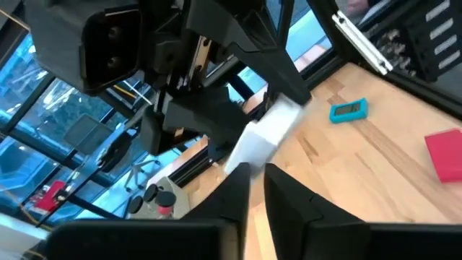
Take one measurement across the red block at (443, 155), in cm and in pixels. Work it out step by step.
Actual size ≈ 6.4 cm
Edge pixels: (443, 131), (443, 182)
Size in pixels = 182 - 131 = 51 px
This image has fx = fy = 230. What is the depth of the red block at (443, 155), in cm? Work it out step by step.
Distance from the camera = focal length * actual size / size in pixels = 230 * 6.4 / 51 = 28.9 cm
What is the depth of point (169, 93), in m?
0.17
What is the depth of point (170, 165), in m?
0.84
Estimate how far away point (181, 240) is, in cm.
3.6
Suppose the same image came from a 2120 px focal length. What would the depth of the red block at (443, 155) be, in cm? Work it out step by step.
Distance from the camera = focal length * actual size / size in pixels = 2120 * 6.4 / 51 = 266.0 cm
